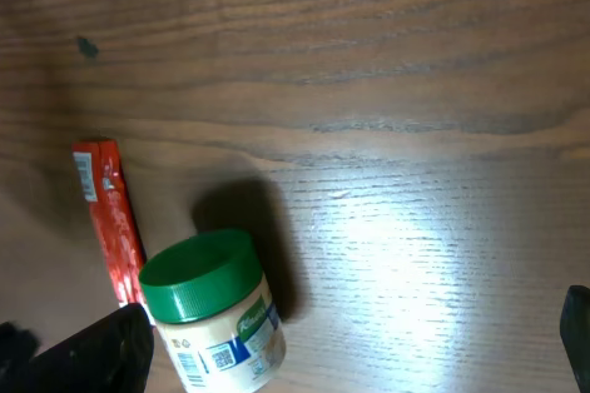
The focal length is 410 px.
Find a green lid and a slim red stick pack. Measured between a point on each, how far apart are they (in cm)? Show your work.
Green lid: pixel (203, 273), depth: about 21.1 cm
Slim red stick pack: pixel (97, 158), depth: about 26.2 cm
Difference in the image plane: about 10.8 cm
Depth difference = 26.2 - 21.1 = 5.1 cm
Distance = sqrt(difference in the image plane^2 + depth difference^2) = sqrt(10.8^2 + 5.1^2) = 11.9 cm
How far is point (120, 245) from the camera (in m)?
0.284
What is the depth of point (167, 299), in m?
0.207
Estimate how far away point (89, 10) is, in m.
0.234
